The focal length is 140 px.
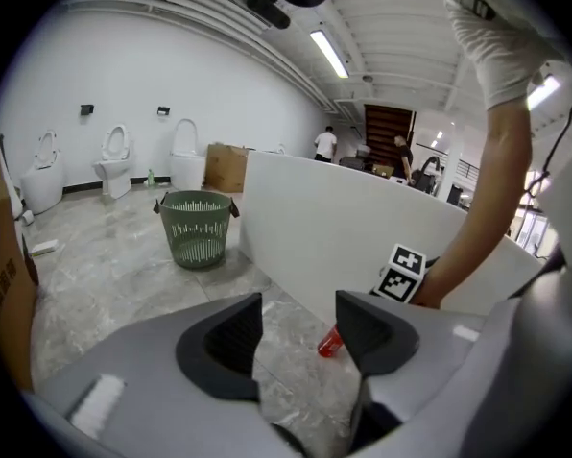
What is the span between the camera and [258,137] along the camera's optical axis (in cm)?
257.8

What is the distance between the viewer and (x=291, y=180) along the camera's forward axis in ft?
1.65

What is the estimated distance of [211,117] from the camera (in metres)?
1.80

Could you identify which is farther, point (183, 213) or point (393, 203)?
point (183, 213)

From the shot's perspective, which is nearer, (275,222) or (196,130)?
(275,222)

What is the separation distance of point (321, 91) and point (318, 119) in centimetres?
84.7

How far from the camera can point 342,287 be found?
0.44 meters

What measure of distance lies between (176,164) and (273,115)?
2.15 metres

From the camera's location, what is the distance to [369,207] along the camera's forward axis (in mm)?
344

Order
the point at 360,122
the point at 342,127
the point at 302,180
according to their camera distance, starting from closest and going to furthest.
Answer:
the point at 302,180 < the point at 360,122 < the point at 342,127

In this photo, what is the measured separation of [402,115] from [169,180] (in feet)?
16.39

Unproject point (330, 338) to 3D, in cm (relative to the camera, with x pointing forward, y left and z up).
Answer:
(36.2, -12.8, -32.8)

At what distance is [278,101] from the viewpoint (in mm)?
2433

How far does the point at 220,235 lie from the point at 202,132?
2.17 meters

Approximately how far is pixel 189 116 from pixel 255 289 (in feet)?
8.15

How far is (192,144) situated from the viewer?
166.9 centimetres

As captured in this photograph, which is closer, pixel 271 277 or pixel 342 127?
pixel 271 277

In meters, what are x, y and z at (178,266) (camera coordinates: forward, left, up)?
(0.604, 0.519, -0.182)

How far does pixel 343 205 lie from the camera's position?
392 millimetres

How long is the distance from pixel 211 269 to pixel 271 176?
51.5cm

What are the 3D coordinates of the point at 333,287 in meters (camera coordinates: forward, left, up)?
(0.463, -0.161, -0.202)

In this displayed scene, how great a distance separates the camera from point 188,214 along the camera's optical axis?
1.588ft

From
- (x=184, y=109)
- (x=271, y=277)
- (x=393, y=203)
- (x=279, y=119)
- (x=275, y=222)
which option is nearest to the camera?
(x=393, y=203)
